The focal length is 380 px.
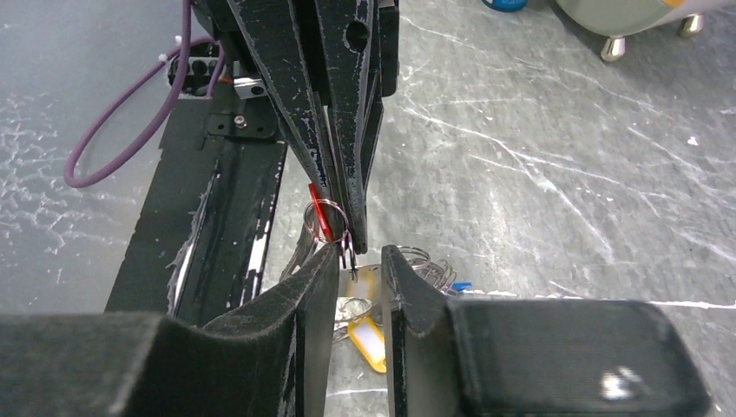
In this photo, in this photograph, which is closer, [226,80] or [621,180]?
[621,180]

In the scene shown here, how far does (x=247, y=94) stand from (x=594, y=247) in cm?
37.1

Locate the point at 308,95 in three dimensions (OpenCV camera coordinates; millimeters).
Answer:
(-23, -39, 131)

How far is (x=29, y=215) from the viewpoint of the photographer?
336 mm

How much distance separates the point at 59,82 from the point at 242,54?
220mm

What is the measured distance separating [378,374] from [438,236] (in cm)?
12.8

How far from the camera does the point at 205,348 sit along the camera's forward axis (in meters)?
0.043

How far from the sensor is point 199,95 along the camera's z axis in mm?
403

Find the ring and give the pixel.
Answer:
[325,213]

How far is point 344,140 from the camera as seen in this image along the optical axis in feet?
0.447

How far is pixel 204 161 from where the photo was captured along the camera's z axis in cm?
36.6

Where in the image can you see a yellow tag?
(369, 340)

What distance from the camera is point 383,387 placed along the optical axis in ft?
0.937

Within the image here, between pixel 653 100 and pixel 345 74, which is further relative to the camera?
pixel 653 100

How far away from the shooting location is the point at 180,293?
30.8cm

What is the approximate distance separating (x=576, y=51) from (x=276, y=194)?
402mm

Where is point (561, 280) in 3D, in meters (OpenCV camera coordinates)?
(0.164, 0.064, 0.329)

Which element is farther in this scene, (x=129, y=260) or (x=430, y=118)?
(x=430, y=118)

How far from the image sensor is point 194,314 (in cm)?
30.3
